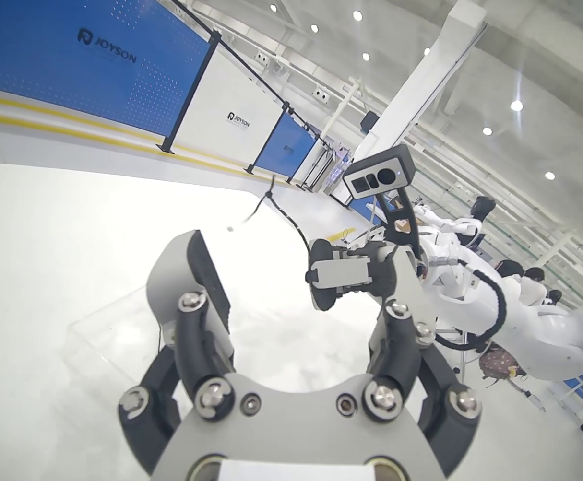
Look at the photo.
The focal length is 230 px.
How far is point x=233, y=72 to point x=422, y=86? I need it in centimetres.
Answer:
Straight line: 301cm.
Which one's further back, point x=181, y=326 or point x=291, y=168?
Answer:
Point x=291, y=168 is farther.
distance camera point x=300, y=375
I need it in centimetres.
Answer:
Point x=300, y=375 sits about 31cm away.
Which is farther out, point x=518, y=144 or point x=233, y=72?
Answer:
It's point x=518, y=144.
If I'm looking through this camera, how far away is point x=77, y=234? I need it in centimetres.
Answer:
I'd estimate 28cm.
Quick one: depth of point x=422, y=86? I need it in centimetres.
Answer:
347cm.
